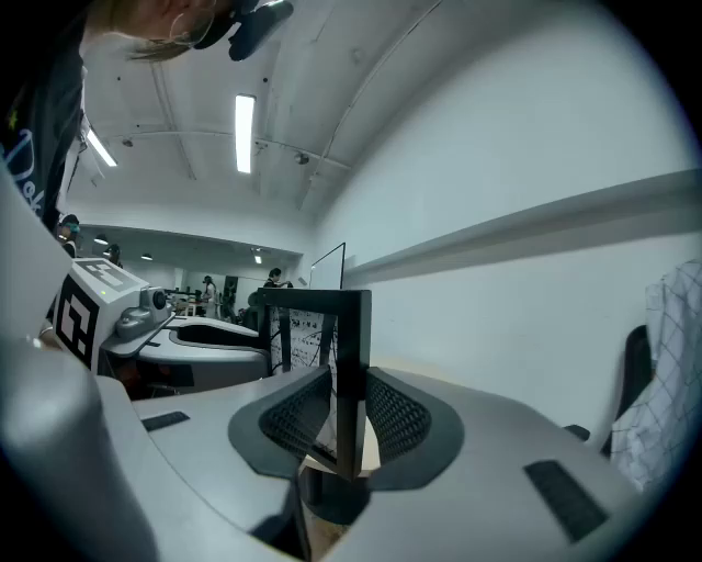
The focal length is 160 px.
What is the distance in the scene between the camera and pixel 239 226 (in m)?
2.95

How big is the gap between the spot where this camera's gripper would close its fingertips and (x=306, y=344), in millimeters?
26

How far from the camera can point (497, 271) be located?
672mm

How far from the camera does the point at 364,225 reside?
65.32 inches

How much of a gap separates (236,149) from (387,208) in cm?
207.9

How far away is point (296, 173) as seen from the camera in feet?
8.44

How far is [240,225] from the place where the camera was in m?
2.96

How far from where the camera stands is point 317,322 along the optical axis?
0.11 meters

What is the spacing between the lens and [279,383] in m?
0.07

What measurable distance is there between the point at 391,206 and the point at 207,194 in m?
3.74

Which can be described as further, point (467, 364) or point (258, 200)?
point (258, 200)

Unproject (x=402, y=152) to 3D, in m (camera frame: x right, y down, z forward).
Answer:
(0.465, -1.148, 1.214)

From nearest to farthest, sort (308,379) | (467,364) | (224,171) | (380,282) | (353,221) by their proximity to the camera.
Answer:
(308,379) → (467,364) → (380,282) → (353,221) → (224,171)

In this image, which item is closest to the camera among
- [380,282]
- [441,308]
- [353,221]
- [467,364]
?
[467,364]

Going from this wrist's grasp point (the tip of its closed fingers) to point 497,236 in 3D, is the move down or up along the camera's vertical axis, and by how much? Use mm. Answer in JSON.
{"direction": "up", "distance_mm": 285}

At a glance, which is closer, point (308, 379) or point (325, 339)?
point (308, 379)

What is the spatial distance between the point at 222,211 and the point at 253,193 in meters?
0.79

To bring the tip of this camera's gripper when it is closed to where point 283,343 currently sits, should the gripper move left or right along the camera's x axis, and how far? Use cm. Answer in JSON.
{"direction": "left", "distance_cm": 4.6}

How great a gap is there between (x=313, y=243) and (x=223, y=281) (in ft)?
9.79

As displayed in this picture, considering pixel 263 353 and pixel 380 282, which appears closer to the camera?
pixel 263 353

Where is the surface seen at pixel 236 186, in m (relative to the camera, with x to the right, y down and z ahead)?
(-2.461, -2.069, 2.890)

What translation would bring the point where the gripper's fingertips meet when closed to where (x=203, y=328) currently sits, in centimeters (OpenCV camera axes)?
(-14.3, -0.4, 2.7)

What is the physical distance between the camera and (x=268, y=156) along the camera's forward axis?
2.12m

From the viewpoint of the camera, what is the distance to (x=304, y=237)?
144.78 inches

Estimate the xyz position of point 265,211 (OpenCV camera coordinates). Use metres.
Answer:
(-1.830, -1.530, 3.241)

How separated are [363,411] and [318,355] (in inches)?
2.04

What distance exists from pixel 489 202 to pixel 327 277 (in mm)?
1741
